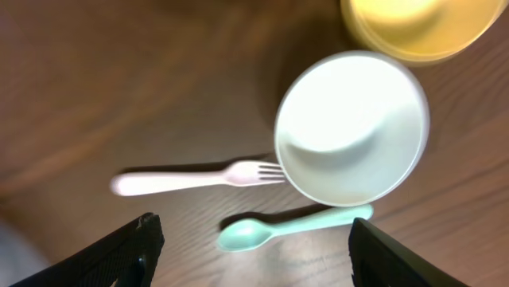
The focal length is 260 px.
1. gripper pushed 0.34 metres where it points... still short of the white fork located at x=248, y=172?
no
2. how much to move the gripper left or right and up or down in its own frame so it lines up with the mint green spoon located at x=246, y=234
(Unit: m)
left by 0.006 metres; down by 0.121 metres
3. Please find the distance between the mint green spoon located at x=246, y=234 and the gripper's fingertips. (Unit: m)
about 0.174 metres
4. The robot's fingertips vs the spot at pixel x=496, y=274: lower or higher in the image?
higher
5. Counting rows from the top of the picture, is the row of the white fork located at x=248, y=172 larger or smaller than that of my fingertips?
smaller
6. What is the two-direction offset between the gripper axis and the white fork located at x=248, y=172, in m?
left by 0.004 metres; down by 0.057 metres
